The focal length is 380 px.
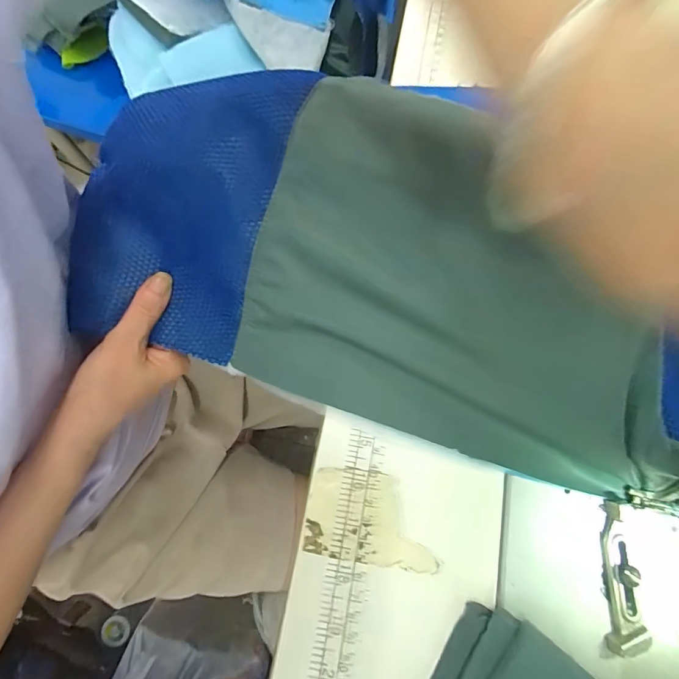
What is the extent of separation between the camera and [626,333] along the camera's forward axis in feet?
0.602

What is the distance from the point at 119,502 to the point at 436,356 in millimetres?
340

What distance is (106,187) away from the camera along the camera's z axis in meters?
0.277

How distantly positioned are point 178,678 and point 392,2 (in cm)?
91.8

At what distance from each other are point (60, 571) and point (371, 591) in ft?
1.053

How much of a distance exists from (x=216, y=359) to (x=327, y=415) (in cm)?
9.4

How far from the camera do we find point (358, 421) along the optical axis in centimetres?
24.4

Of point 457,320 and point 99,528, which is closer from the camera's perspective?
point 457,320

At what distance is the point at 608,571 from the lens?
0.749ft

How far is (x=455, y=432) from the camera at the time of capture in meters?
0.242

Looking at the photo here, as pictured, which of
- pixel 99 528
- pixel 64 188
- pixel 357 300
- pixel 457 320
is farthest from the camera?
pixel 99 528

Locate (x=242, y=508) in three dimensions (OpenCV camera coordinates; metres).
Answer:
(-0.100, 0.173, 0.390)

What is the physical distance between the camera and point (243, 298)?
264mm

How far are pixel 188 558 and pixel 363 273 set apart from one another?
328mm

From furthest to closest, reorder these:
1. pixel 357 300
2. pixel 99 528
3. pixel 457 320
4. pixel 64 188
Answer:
pixel 99 528
pixel 64 188
pixel 357 300
pixel 457 320

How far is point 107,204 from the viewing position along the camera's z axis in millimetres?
270

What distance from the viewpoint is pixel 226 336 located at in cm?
27.4

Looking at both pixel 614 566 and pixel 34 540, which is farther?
pixel 34 540

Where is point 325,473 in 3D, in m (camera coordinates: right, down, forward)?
(-0.009, 0.084, 0.237)

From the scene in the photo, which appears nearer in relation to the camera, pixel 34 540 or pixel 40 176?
pixel 40 176

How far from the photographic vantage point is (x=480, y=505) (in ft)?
0.868

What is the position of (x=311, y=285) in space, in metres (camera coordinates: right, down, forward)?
(-0.018, -0.035, 0.243)

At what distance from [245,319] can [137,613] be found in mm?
706
